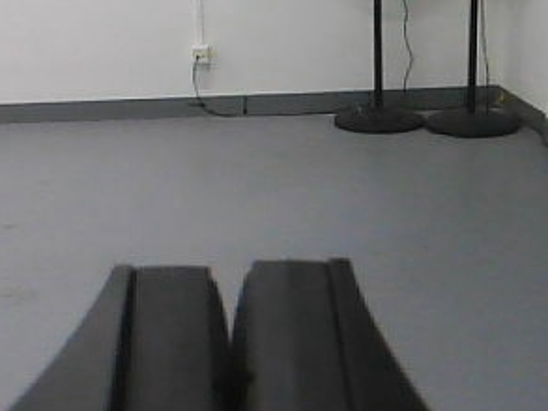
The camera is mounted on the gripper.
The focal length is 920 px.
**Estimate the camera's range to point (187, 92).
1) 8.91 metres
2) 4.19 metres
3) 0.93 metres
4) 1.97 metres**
2) 4.19 metres

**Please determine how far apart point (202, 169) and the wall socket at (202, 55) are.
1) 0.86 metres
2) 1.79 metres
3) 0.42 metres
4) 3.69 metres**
1) 0.86 metres

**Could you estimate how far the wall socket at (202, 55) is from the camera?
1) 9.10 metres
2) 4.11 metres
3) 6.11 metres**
2) 4.11 metres

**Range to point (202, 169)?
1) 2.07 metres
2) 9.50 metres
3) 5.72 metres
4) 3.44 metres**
4) 3.44 metres

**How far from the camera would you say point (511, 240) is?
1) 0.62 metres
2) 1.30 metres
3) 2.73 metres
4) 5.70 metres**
3) 2.73 metres

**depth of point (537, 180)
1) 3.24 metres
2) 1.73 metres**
1) 3.24 metres

